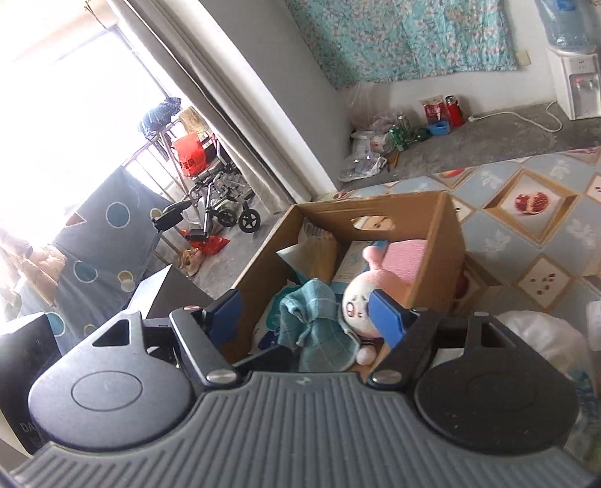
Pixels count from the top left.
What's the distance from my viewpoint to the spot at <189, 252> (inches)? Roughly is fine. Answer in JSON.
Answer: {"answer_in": 87}
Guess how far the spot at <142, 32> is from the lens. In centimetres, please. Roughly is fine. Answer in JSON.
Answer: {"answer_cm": 112}
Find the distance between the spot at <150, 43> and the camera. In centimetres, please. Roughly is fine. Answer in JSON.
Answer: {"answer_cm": 118}
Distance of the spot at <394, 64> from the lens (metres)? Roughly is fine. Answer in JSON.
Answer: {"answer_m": 1.45}
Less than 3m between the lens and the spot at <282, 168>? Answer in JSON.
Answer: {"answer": true}
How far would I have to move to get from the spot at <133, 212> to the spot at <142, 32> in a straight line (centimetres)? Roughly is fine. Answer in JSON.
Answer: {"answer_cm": 146}
